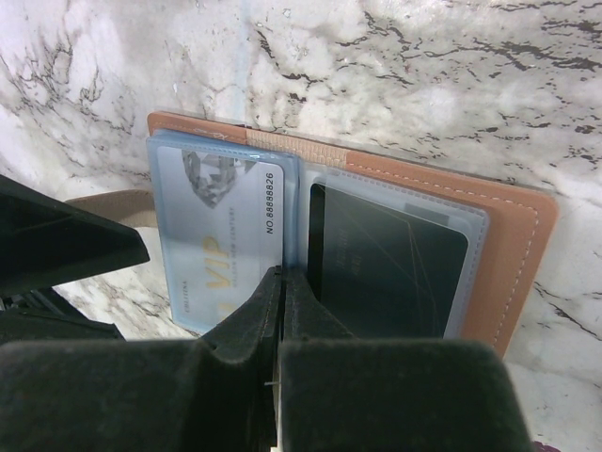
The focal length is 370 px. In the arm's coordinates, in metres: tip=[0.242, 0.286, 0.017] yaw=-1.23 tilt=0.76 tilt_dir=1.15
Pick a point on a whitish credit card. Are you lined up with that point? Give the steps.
Whitish credit card: pixel (220, 209)
Spot straight below the gripper: (297, 271)
Gap right in the image ≈ -0.027 m
Gap up in the image ≈ 0.026 m
Image right, in the arm's axes = (cos(yaw), sin(yaw)) = (cos(-1.23), sin(-1.23)) = (0.334, -0.942)
Image up, in the arm's axes = (-sin(yaw), cos(yaw)) = (0.942, 0.334)
Move = gap right × image right + gap up × image up = -0.027 × (0.334, -0.942) + 0.026 × (0.942, 0.334) = (0.015, 0.034) m
Goal = tip + move = (0.242, 0.286) + (0.015, 0.034) = (0.257, 0.320) m
Length of the move = √(0.015² + 0.034²) = 0.037 m
Lined up (within 0.02 m)? 0.037 ≥ 0.02, so no
